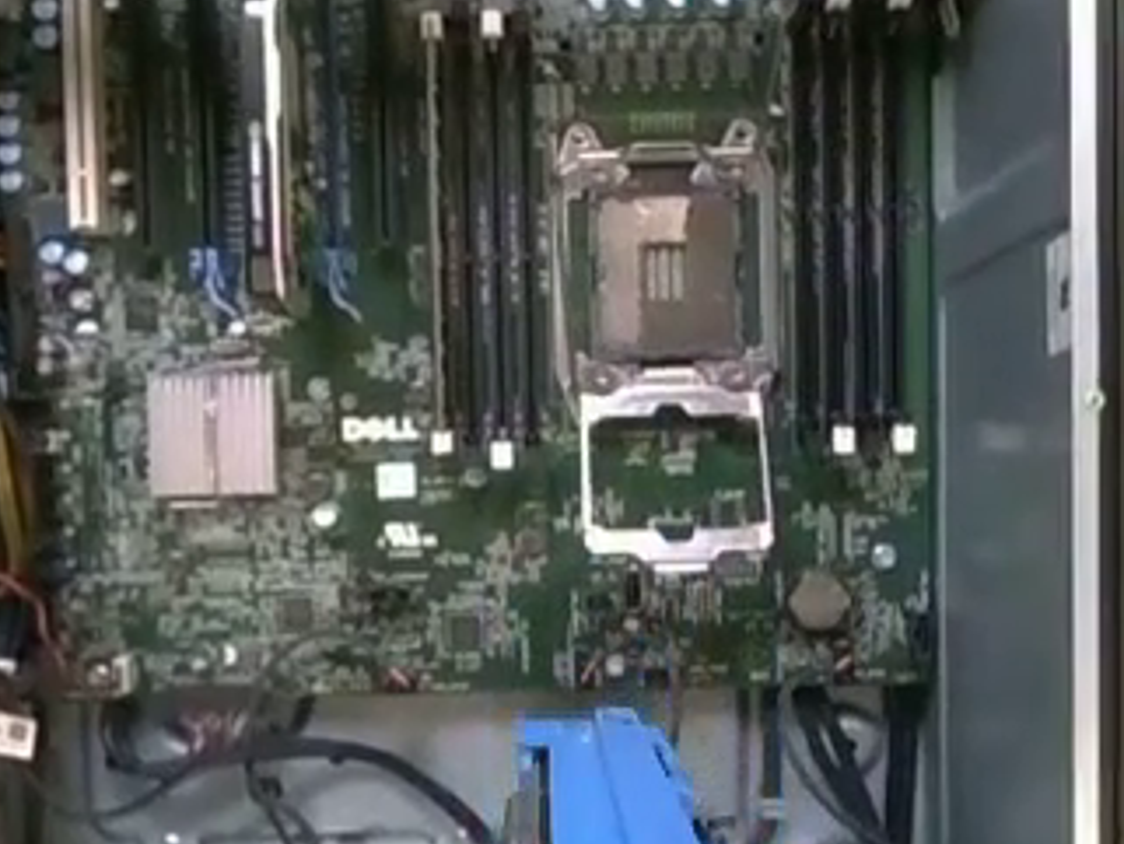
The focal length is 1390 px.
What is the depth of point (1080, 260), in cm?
34.1
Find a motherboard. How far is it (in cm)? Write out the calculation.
Pixel: (463, 173)
Edge pixels: (12, 235), (919, 220)
Size in the image = sqrt((919 - 12)**2 + (235 - 220)**2) = 907 px
Physical size ~ 32.0 cm
Distance = focal length * physical size / size in the image = 1390 * 32.0 / 907 = 49.0 cm
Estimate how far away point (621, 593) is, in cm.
50.0
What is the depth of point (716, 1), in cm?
47.5
